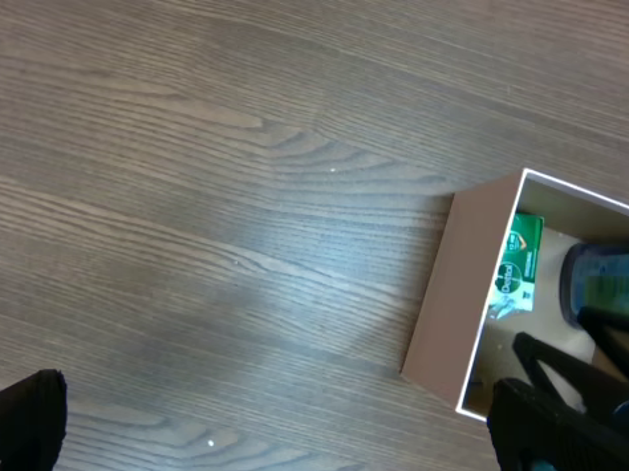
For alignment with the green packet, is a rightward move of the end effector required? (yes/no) yes
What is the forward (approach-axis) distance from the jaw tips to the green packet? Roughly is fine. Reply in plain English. The green packet: 0.26 meters.
